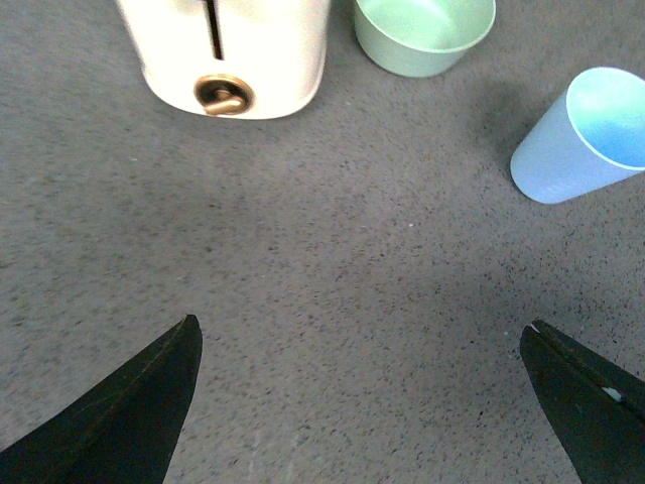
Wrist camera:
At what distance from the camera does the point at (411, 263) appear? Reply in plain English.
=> About 29.8 cm from the camera.
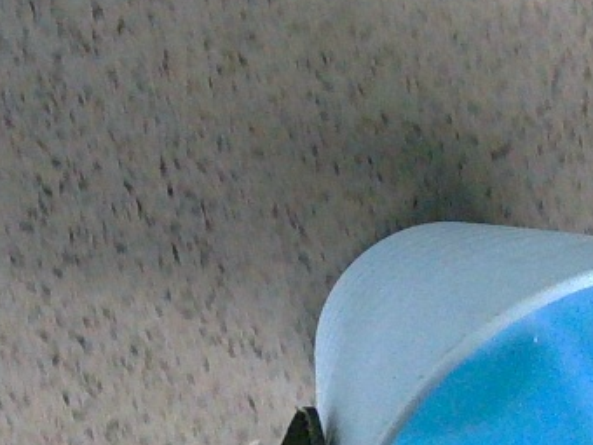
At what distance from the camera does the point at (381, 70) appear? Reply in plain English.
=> About 17.4 cm from the camera.
